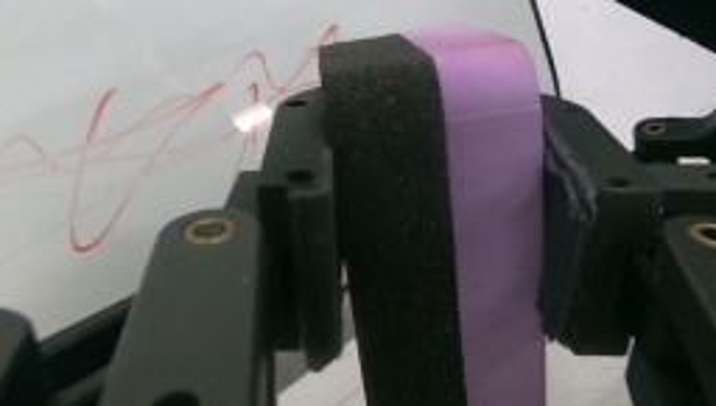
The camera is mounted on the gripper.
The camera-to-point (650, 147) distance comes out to 5.5 in.
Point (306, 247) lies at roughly 3.3 in from the camera.
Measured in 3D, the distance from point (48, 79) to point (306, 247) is 4.7 in.
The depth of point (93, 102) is 6.8 in.
